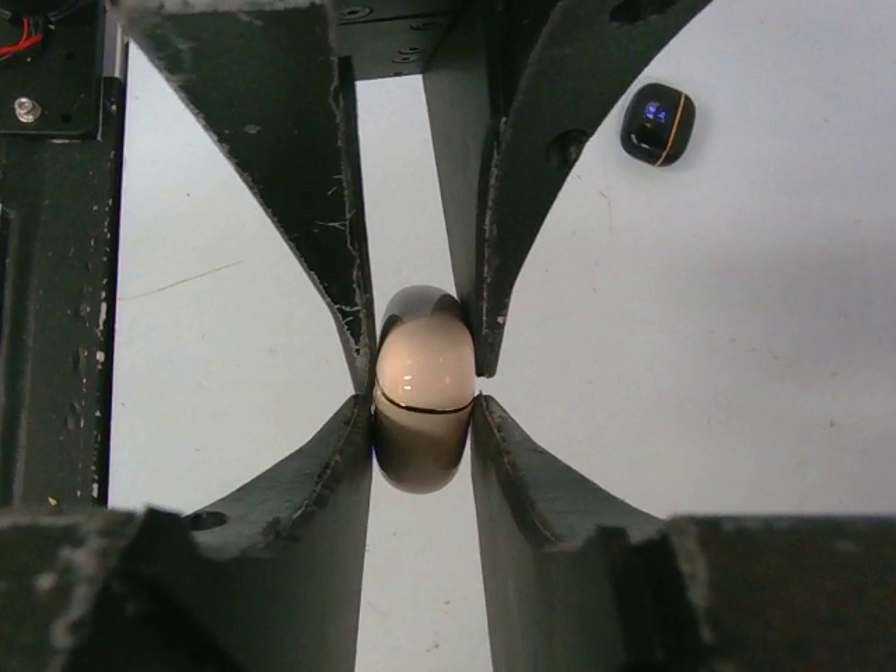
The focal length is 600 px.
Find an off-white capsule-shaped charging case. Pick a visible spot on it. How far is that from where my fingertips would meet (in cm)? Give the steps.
Where the fingertips would meet: at (421, 408), depth ≈ 14.9 cm
Off-white capsule-shaped charging case: at (424, 391), depth ≈ 12.8 cm
Forward = object depth - fingertip depth = 12.8 - 14.9 = -2.1 cm
Right of the fingertips ≈ 0.1 cm
Down from the fingertips ≈ -0.6 cm
Distance = sqrt(forward^2 + right^2 + down^2) = sqrt((-2.1)^2 + 0.1^2 + (-0.6)^2) = 2.2 cm
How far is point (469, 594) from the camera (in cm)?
35.3
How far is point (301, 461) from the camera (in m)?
0.10
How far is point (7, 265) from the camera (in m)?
0.35
